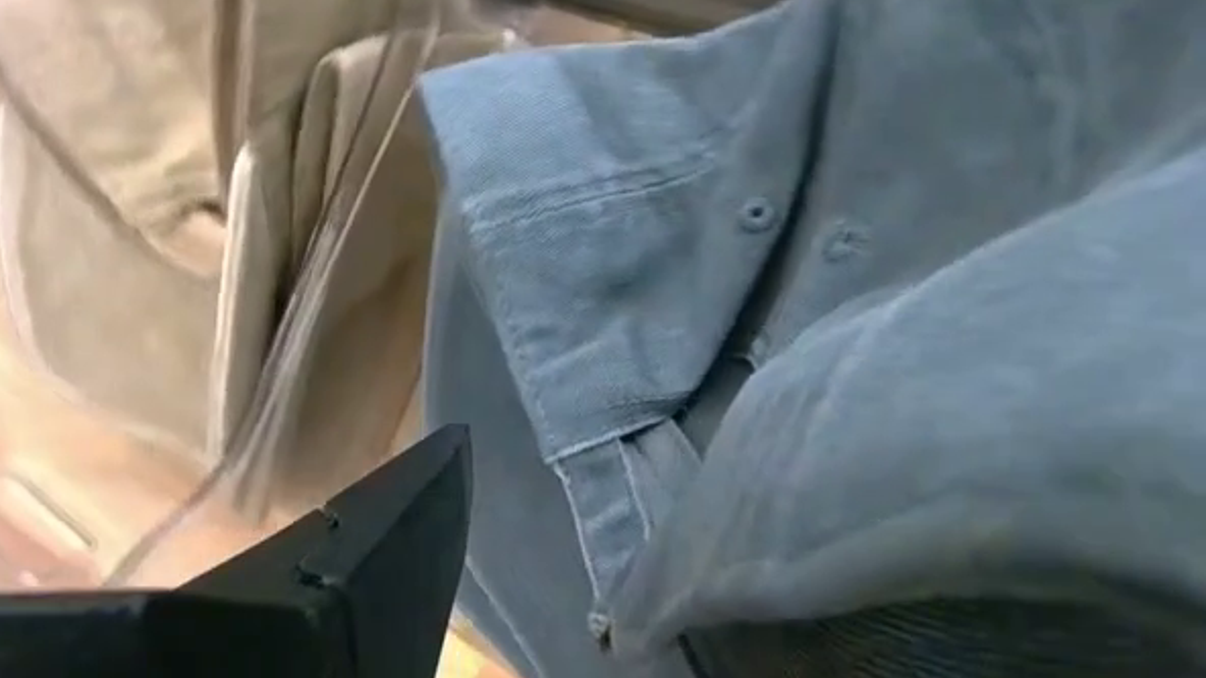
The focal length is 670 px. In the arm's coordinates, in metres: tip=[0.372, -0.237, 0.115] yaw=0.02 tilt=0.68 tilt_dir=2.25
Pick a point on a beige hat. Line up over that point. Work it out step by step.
Beige hat: at (184, 76)
Where the gripper would land: (761, 445)
Offset right in the picture ≈ -0.209 m
Offset up in the picture ≈ 0.147 m
Picture right, in the arm's axes = (cos(yaw), sin(yaw)) = (cos(0.02), sin(0.02)) = (1.000, 0.020)
Picture up, in the arm's axes = (-sin(yaw), cos(yaw)) = (-0.020, 1.000)
Move = offset right · picture right + offset up · picture up = -0.209 · (1.000, 0.020) + 0.147 · (-0.020, 1.000) = (-0.212, 0.143) m
Goal = tip + move = (0.372, -0.237) + (-0.212, 0.143) = (0.160, -0.094) m
Length of the move = √((-0.212)² + 0.143²) = 0.256 m
Lined up to begin with (within 0.02 m)? 0.256 ≥ 0.02, so no
